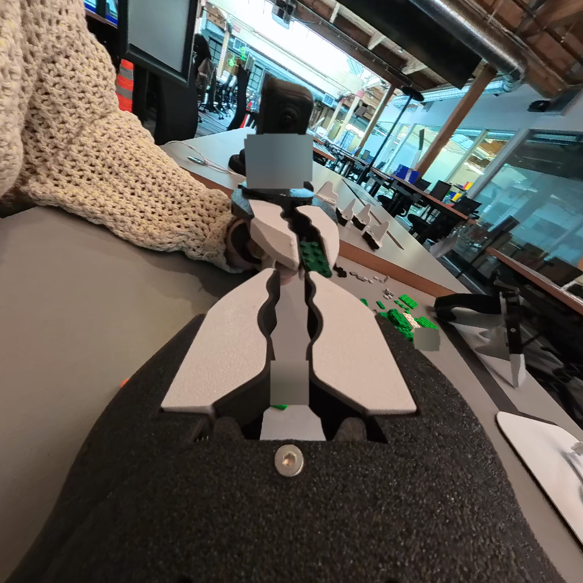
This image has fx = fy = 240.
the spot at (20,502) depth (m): 0.103
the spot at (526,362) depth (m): 2.257
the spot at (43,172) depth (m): 0.237
